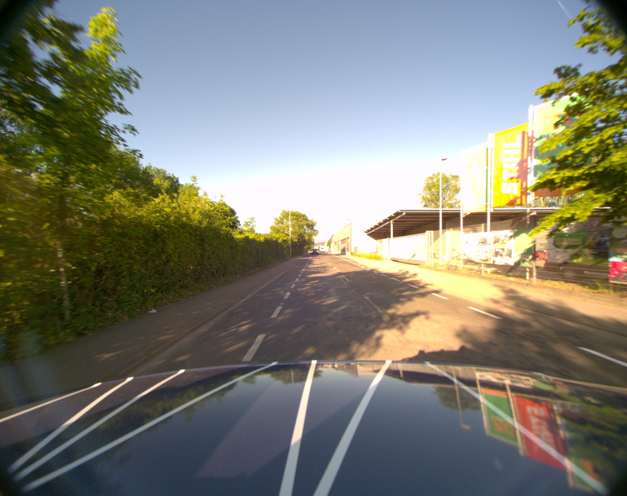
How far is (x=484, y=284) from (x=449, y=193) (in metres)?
81.5

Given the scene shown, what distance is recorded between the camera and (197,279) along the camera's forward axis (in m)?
8.22

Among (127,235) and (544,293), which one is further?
(544,293)

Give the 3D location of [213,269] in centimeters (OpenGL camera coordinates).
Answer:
(-427, -81, -933)

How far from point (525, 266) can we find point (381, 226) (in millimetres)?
25857

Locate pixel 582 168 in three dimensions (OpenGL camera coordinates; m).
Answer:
(9.23, 2.81, -7.59)

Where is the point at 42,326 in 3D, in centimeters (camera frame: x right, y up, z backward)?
(-472, -132, -382)

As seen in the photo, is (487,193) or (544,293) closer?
(544,293)

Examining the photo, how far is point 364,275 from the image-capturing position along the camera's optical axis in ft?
47.0

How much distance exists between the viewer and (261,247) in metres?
16.7

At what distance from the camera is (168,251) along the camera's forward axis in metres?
6.38

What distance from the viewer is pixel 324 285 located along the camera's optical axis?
1039 centimetres

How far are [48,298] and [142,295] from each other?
6.41 ft

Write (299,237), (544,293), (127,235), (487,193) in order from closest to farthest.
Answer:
(127,235), (544,293), (487,193), (299,237)

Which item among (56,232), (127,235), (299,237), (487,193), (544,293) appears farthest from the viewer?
(299,237)

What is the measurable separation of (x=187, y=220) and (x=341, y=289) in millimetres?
6384

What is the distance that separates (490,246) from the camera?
33.5 ft

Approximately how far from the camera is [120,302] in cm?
498

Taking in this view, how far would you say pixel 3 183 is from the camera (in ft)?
10.8

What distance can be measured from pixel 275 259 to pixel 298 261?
6.50m

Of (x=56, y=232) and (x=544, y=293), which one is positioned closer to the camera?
(x=56, y=232)

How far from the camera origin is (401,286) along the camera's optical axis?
33.4 ft

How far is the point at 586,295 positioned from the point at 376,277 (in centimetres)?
797
